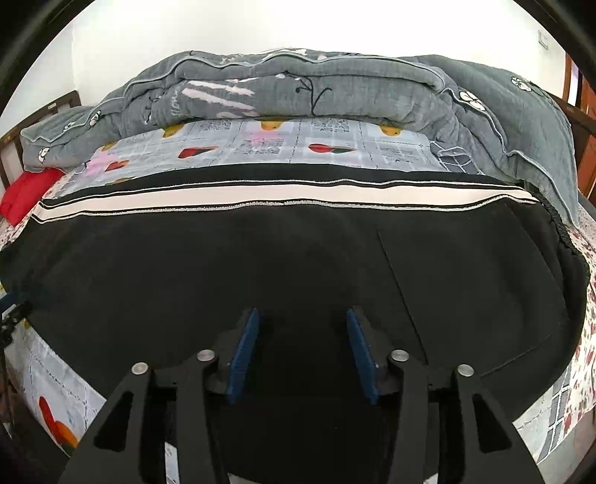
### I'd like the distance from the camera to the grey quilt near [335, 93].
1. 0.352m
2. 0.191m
1

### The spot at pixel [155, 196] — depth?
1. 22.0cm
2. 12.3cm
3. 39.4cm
1

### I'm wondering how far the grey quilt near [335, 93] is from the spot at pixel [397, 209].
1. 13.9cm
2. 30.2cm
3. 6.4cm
2

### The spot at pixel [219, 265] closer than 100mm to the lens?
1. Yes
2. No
2

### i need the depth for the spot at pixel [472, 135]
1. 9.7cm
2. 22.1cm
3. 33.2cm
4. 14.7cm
3

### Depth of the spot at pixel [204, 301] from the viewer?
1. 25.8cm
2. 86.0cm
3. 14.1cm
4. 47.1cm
3

